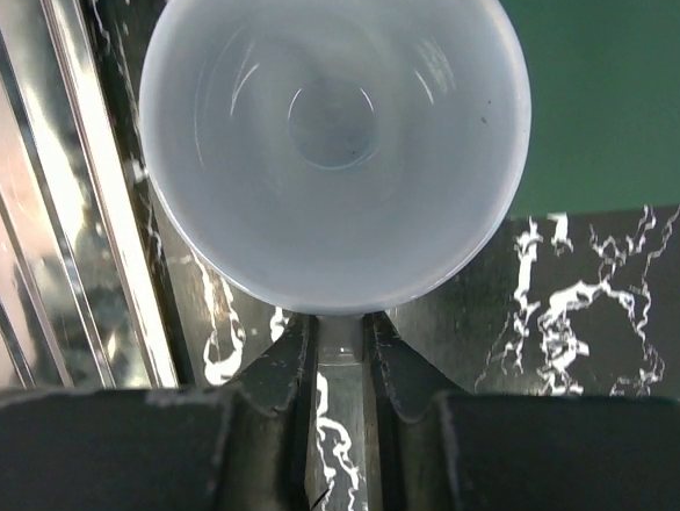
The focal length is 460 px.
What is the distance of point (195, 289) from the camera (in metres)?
0.224

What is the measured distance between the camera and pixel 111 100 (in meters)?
0.190

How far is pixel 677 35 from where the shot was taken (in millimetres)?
175

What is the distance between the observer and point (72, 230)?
212mm

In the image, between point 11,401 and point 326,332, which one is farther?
point 326,332

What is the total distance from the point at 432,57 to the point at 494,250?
12.5 centimetres

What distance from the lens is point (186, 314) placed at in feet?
0.752

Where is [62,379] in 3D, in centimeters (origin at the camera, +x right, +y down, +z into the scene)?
(-15.0, 6.7, 24.5)

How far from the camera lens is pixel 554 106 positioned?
187mm

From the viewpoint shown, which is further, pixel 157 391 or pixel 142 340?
pixel 142 340

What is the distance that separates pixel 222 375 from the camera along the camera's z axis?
244 millimetres

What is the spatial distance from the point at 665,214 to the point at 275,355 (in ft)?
0.658

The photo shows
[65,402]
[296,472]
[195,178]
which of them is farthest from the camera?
[195,178]

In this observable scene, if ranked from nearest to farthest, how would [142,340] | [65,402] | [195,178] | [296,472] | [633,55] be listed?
[65,402]
[296,472]
[195,178]
[633,55]
[142,340]

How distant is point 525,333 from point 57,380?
249mm

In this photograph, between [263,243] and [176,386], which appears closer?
[263,243]

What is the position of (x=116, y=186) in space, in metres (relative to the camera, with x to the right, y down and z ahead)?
(-0.098, -0.030, 0.199)

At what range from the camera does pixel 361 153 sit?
141 millimetres

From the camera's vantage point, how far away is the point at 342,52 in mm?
120

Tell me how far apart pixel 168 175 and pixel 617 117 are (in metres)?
0.182

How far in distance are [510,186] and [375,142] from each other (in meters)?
0.050

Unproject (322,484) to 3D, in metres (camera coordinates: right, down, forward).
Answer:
(-0.011, 0.138, 0.274)

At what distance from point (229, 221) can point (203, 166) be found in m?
0.015
